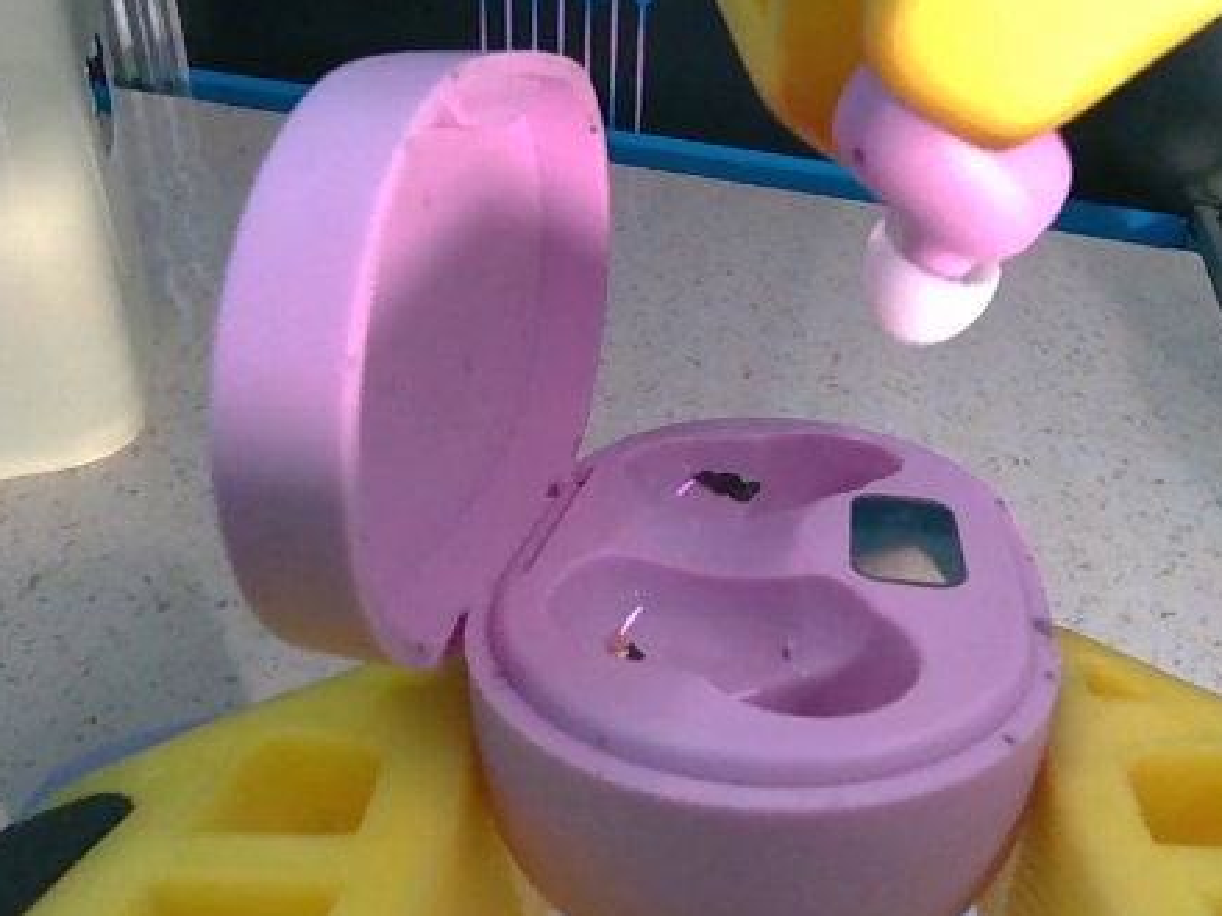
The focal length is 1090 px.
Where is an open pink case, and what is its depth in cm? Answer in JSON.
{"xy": [750, 664], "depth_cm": 7.3}
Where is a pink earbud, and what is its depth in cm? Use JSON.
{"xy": [953, 204], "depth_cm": 8.3}
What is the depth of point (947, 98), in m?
0.079
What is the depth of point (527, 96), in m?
0.082
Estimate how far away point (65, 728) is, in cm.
29.6
